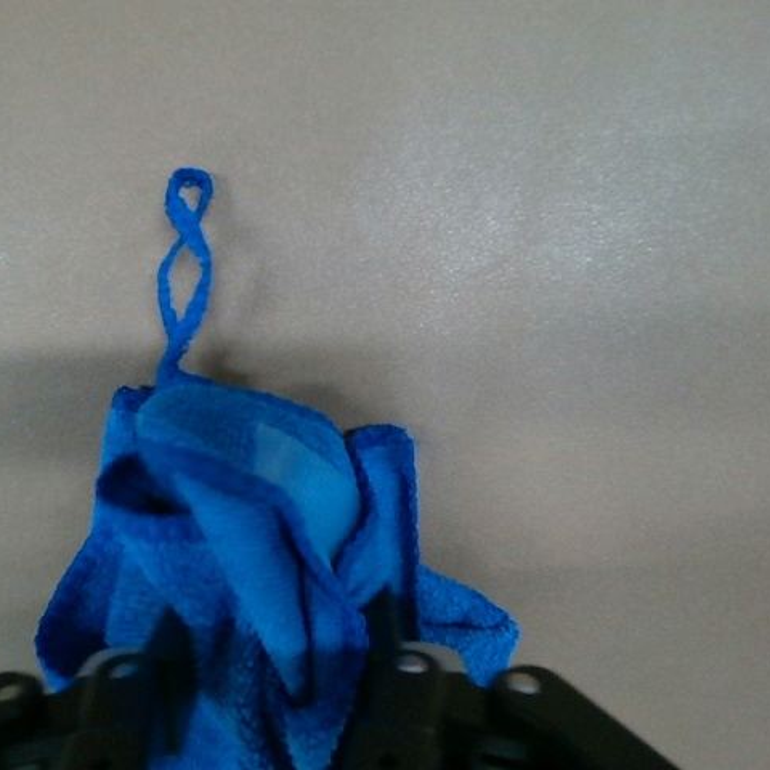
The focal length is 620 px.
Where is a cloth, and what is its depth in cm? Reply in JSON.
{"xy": [259, 522], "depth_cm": 10.8}
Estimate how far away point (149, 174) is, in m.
0.15
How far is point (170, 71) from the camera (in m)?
0.15
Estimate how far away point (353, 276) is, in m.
0.15
